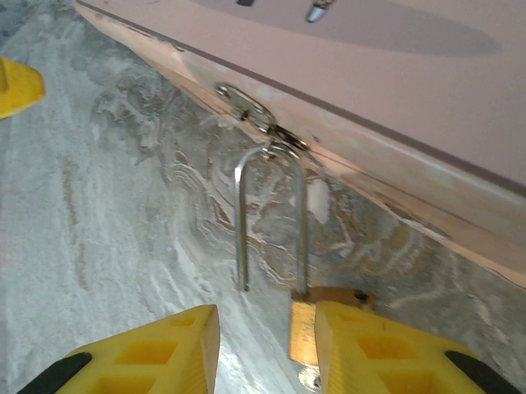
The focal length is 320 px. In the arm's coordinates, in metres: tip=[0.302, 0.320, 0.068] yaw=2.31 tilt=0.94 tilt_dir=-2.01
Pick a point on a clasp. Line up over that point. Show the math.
Clasp: pixel (247, 102)
Where the gripper would land: (299, 320)
Offset right in the picture ≈ 0.012 m (measured in the arm's xy plane; from this camera angle, the point appears left of the landing spot)
Offset up in the picture ≈ 0.052 m
Picture right, in the arm's axes = (cos(yaw), sin(yaw)) = (cos(2.31), sin(2.31)) = (-0.674, 0.739)
Picture up, in the arm's axes = (-sin(yaw), cos(yaw)) = (-0.739, -0.674)
Move = offset right × picture right + offset up × picture up = 0.012 × (-0.674, 0.739) + 0.052 × (-0.739, -0.674) = (-0.047, -0.026) m
New position = tip + move = (0.302, 0.320) + (-0.047, -0.026) = (0.255, 0.294) m
Distance to move = √((-0.047)² + (-0.026)²) = 0.054 m
Already lined up (within 0.02 m)? 0.054 ≥ 0.02, so no
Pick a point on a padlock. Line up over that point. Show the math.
Padlock: pixel (303, 332)
Where the gripper would land: (299, 320)
Offset right in the picture ≈ 0.000 m
Offset up in the picture ≈ -0.004 m
Picture right, in the arm's axes = (cos(yaw), sin(yaw)) = (cos(2.31), sin(2.31)) = (-0.674, 0.739)
Picture up, in the arm's axes = (-sin(yaw), cos(yaw)) = (-0.739, -0.674)
Move = offset right × picture right + offset up × picture up = 0.000 × (-0.674, 0.739) + (-0.004) × (-0.739, -0.674) = (0.003, 0.003) m
New position = tip + move = (0.302, 0.320) + (0.003, 0.003) = (0.305, 0.323) m
Distance to move = √(0.003² + 0.003²) = 0.004 m
Already lined up (within 0.02 m)? 0.004 < 0.02, so yes
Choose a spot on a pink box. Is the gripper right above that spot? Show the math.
Pink box: pixel (394, 123)
Where the gripper would land: (299, 320)
Offset right in the picture ≈ 0.045 m
Offset up in the picture ≈ 0.030 m
Picture right, in the arm's axes = (cos(yaw), sin(yaw)) = (cos(2.31), sin(2.31)) = (-0.674, 0.739)
Picture up, in the arm's axes = (-sin(yaw), cos(yaw)) = (-0.739, -0.674)
Move = offset right × picture right + offset up × picture up = 0.045 × (-0.674, 0.739) + 0.030 × (-0.739, -0.674) = (-0.052, 0.013) m
New position = tip + move = (0.302, 0.320) + (-0.052, 0.013) = (0.250, 0.333) m
Distance to move = √((-0.052)² + 0.013²) = 0.054 m
Lined up (within 0.02 m)? 0.054 ≥ 0.02, so no
